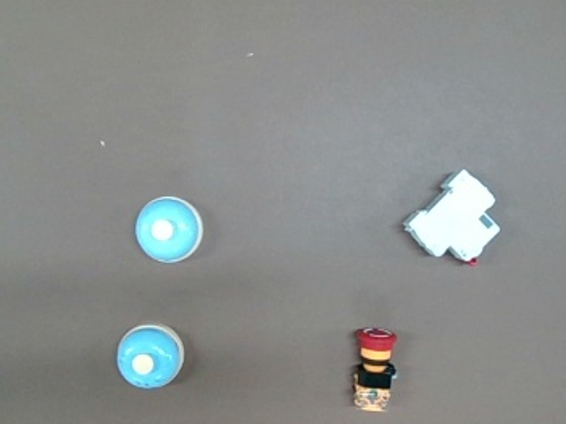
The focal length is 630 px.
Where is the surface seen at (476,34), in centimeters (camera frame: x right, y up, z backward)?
(18.8, 17.0, -61.4)

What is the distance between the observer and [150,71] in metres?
0.622

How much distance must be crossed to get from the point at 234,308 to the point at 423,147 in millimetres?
245

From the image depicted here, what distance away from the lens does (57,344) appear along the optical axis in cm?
62.4

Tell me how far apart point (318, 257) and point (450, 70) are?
22.2 cm

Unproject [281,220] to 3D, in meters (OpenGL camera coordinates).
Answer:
(-0.001, -0.009, -0.620)

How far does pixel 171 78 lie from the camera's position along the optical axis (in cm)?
62.1

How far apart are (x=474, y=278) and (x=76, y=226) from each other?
15.70 inches

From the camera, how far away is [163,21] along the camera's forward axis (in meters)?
0.621

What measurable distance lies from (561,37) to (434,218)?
0.219 meters

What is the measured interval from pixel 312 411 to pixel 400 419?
0.299 ft

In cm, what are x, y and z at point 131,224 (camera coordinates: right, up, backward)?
(-14.9, -1.4, -62.3)

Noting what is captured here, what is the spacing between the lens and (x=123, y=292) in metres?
0.623

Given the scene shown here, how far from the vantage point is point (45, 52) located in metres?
0.623

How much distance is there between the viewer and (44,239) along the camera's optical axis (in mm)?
624

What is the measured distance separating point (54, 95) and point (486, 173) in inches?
16.85

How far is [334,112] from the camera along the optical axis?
0.618m

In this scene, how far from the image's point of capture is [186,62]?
621 millimetres
